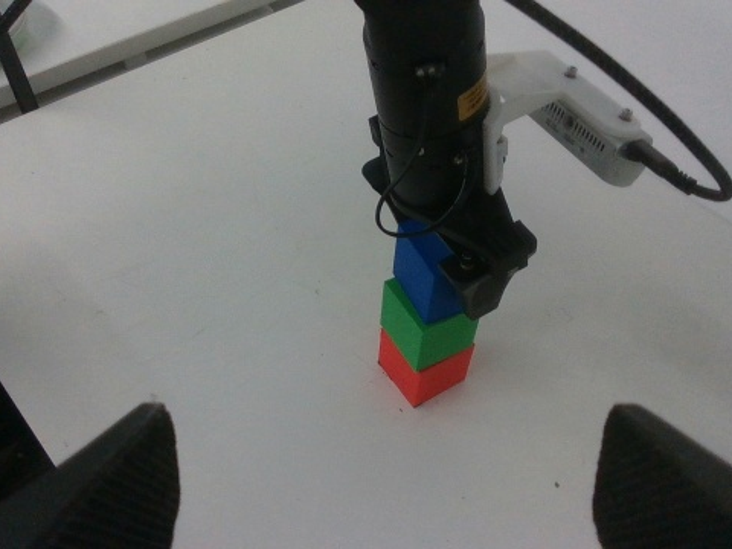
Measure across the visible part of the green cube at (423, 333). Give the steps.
Physical size ~ 6.2 cm
Edge pixels: (382, 313), (460, 352)
Size in the image = sqrt((460 - 382)**2 + (352 - 313)**2) = 87 px
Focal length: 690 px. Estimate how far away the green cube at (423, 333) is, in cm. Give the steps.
Distance from the camera = focal length * physical size / size in the image = 690 * 6.2 / 87 = 49.2 cm
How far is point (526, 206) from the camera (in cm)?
67.0
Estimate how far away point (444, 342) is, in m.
0.48
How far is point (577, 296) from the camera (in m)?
0.60
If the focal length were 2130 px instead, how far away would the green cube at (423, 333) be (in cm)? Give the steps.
Distance from the camera = focal length * physical size / size in the image = 2130 * 6.2 / 87 = 151.8 cm
